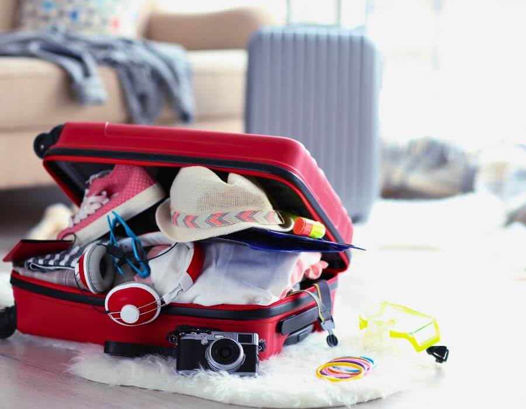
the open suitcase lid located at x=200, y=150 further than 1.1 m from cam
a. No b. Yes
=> b
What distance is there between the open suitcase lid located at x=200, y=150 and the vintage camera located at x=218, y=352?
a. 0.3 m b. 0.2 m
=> a
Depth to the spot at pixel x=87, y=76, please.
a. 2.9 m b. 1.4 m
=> a
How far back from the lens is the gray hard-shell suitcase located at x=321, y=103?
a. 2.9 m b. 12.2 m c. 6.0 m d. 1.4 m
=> a
